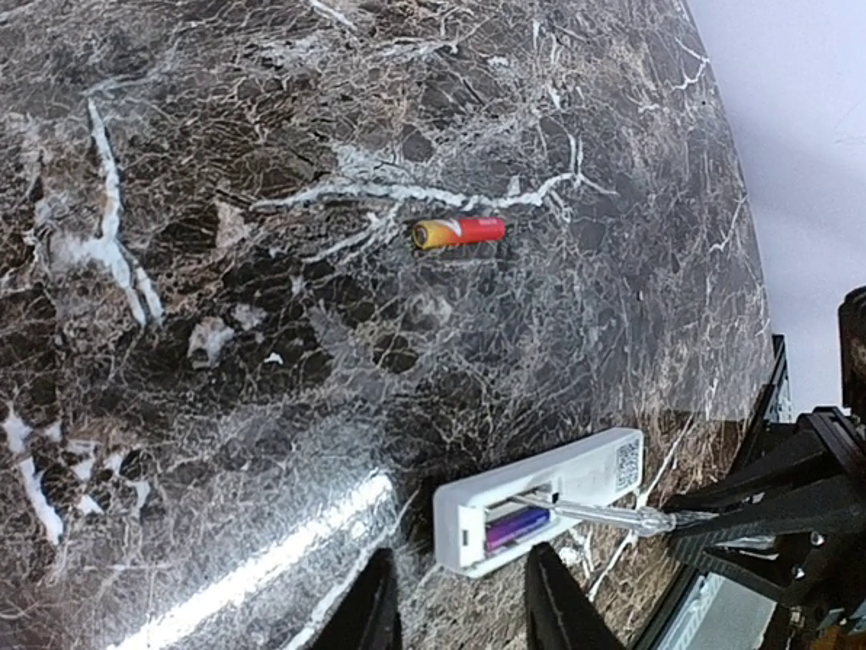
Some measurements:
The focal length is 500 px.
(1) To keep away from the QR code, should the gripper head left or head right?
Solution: left
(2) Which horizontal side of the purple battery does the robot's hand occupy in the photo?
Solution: left
